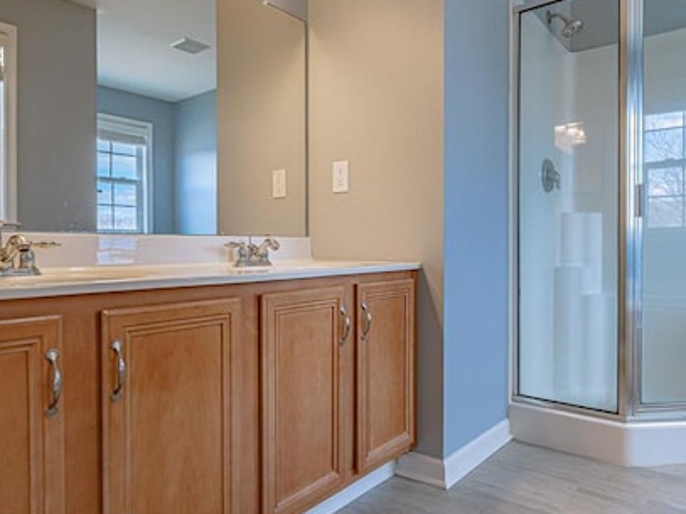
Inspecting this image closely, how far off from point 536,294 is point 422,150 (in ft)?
3.63

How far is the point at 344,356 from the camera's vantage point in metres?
1.63

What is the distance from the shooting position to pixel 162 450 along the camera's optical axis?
112 centimetres

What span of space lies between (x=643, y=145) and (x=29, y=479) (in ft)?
8.16

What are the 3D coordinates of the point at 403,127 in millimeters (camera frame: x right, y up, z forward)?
(239, 505, 1943)

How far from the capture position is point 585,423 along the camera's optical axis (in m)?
2.15

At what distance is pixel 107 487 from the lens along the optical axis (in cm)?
103

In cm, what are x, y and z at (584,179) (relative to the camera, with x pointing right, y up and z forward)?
(121, 39, 248)

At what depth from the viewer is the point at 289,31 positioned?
2.19m

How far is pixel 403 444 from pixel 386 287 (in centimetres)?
60

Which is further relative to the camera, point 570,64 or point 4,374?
point 570,64

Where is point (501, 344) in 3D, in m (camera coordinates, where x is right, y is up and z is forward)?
(0.74, -0.41, 2.32)

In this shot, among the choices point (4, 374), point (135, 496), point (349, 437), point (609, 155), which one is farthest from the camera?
point (609, 155)

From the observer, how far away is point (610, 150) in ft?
7.51

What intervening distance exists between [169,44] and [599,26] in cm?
193

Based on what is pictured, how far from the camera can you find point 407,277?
6.14ft

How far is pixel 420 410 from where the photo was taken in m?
1.94

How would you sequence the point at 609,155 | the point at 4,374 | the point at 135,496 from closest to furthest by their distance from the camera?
the point at 4,374 < the point at 135,496 < the point at 609,155

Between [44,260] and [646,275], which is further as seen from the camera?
[646,275]

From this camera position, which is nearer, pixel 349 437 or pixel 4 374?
pixel 4 374

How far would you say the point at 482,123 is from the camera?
2.13m

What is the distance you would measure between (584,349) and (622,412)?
0.45m

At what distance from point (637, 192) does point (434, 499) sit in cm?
157
